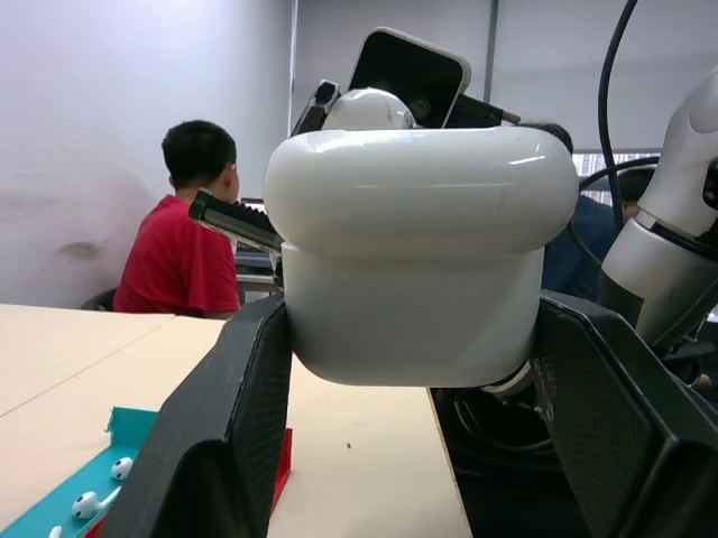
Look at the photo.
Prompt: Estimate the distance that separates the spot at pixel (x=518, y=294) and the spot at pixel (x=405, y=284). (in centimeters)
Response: approx 2.2 cm

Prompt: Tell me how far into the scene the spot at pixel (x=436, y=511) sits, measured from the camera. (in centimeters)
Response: I'd estimate 28.6 cm.

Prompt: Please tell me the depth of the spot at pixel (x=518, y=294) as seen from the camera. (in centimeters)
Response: Around 8.4 cm.

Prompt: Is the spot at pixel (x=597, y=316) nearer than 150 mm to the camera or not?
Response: Yes.

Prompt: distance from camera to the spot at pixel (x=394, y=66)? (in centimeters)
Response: It's 18.4 cm away.

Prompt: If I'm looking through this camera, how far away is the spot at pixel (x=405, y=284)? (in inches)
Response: It's 3.3 in away.

